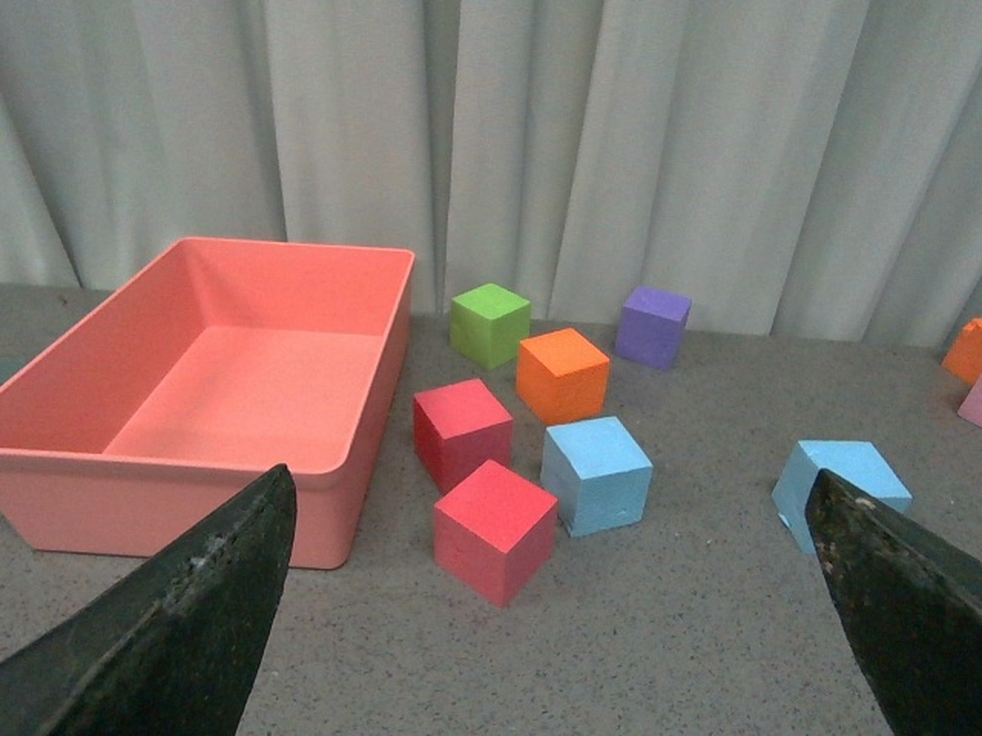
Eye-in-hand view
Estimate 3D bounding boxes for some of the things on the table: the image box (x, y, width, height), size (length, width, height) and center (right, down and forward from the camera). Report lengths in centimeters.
1. pink cube: [434, 460, 125, 147]; [6.0, 5.7, 5.9]; [0.4, 11.4, 40.5] cm

